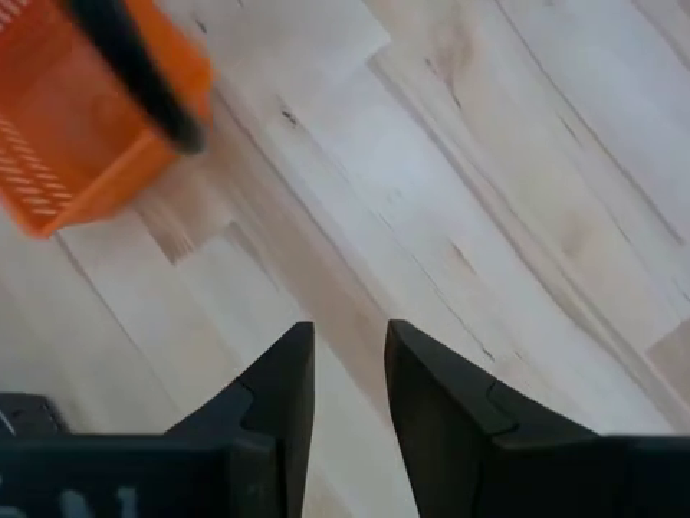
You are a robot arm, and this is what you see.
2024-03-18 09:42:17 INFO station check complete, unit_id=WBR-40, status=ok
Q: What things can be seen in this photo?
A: An orange basket with a black handle and a pair of black gripper jaws are in view over a pale wood-look surface.
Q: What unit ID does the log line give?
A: The unit ID in the log line is WBR-40.
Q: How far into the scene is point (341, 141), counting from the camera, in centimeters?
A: 26.0 cm.
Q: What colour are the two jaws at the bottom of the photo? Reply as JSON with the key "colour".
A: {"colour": "black"}
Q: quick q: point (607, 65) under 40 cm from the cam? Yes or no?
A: Yes.
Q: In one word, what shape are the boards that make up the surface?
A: Rectangular
